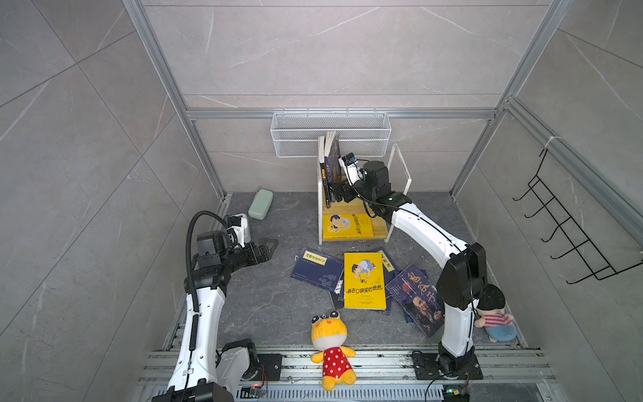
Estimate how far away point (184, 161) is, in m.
0.972
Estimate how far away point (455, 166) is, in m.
1.156
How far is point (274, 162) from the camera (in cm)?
114.0
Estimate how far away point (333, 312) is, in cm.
81.3
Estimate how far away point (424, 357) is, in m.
0.762
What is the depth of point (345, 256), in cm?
95.5
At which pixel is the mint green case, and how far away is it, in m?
(259, 207), 1.131 m
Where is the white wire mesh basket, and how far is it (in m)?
(293, 138), 0.904 m
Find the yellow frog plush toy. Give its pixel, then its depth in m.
(330, 333), 0.743 m
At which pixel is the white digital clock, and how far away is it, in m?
(239, 226), 0.688 m
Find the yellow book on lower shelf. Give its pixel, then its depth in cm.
(348, 225), 104.6 cm
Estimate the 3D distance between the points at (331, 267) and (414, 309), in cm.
32.8
